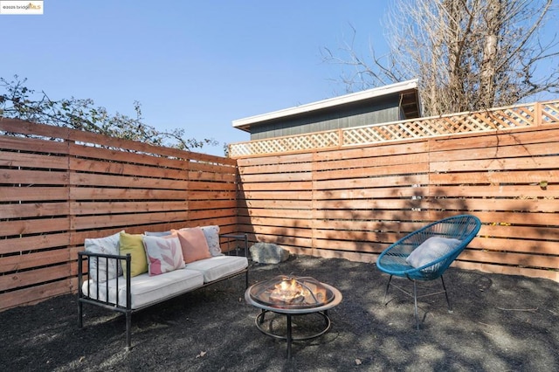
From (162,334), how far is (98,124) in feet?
10.9

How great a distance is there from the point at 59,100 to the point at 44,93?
176 millimetres

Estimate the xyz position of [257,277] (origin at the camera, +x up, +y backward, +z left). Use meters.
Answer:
(-1.35, -4.16, 0.33)

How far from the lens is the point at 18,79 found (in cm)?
326

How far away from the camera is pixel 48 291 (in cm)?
310

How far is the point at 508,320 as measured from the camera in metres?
2.65

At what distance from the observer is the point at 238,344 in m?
2.25

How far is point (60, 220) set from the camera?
10.5 feet

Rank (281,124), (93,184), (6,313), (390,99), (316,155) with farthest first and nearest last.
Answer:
1. (281,124)
2. (390,99)
3. (316,155)
4. (93,184)
5. (6,313)

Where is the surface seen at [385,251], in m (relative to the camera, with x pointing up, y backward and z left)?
(-0.76, -3.25, -1.23)

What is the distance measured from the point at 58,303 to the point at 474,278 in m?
5.05

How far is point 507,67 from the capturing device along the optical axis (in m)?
5.70

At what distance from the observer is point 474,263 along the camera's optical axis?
4.07 meters

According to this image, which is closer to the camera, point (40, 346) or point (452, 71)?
point (40, 346)

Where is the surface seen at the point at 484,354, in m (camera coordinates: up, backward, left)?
(-1.26, -2.09, -1.52)

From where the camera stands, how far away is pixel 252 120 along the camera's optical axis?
7.94 meters

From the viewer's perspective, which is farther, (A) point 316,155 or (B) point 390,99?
(B) point 390,99

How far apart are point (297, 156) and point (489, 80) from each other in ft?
13.8

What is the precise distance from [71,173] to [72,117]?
92 cm

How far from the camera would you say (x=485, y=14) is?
5.41 meters

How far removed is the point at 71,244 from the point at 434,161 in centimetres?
504

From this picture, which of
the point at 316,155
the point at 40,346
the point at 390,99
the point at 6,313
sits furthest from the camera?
the point at 390,99

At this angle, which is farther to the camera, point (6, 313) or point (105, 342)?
point (6, 313)
